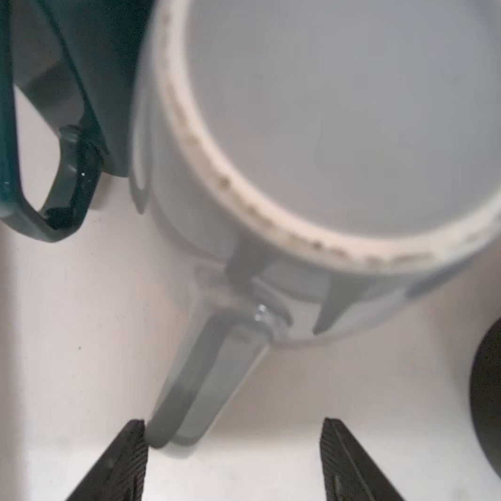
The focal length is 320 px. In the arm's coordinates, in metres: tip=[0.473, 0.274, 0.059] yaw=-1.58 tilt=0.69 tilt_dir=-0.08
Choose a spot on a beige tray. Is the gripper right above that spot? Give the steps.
Beige tray: at (69, 344)
Spot straight below the gripper: (229, 402)
Gap right in the image ≈ -0.068 m
Gap up in the image ≈ 0.022 m
Image right, in the arm's axes = (cos(yaw), sin(yaw)) = (cos(-1.58), sin(-1.58)) = (-0.009, -1.000)
Image up, in the arm's axes = (-sin(yaw), cos(yaw)) = (1.000, -0.009)
Move = gap right × image right + gap up × image up = -0.068 × (-0.009, -1.000) + 0.022 × (1.000, -0.009) = (0.023, 0.068) m
Goal = tip + move = (0.473, 0.274) + (0.023, 0.068) = (0.496, 0.342) m
Length of the move = √(0.023² + 0.068²) = 0.072 m
Lined up (within 0.02 m)? 0.072 ≥ 0.02, so no
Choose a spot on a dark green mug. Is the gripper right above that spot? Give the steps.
Dark green mug: at (69, 27)
Spot straight below the gripper: (229, 402)
Gap right in the image ≈ -0.041 m
Gap up in the image ≈ 0.091 m
Image right, in the arm's axes = (cos(yaw), sin(yaw)) = (cos(-1.58), sin(-1.58)) = (-0.009, -1.000)
Image up, in the arm's axes = (-sin(yaw), cos(yaw)) = (1.000, -0.009)
Move = gap right × image right + gap up × image up = -0.041 × (-0.009, -1.000) + 0.091 × (1.000, -0.009) = (0.091, 0.040) m
Goal = tip + move = (0.473, 0.274) + (0.091, 0.040) = (0.564, 0.314) m
Length of the move = √(0.091² + 0.040²) = 0.099 m
Lined up (within 0.02 m)? 0.099 ≥ 0.02, so no
